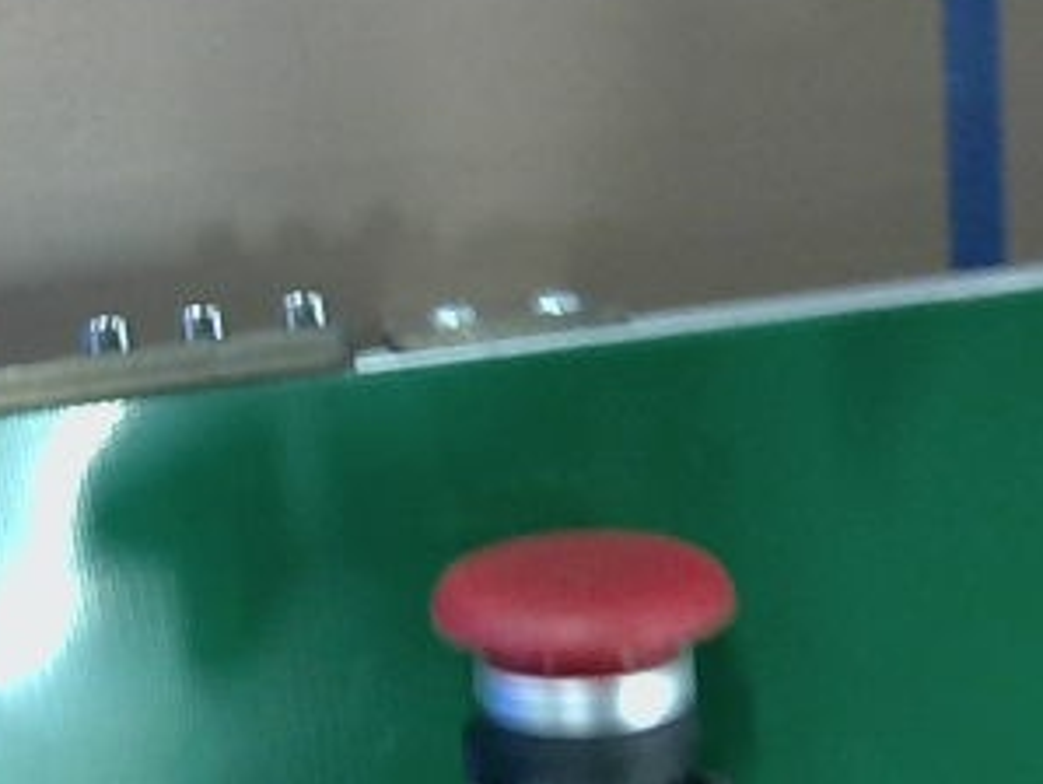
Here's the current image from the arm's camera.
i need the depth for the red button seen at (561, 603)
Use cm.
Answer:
approximately 22.3cm
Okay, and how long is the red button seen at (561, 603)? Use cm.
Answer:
approximately 4.2cm
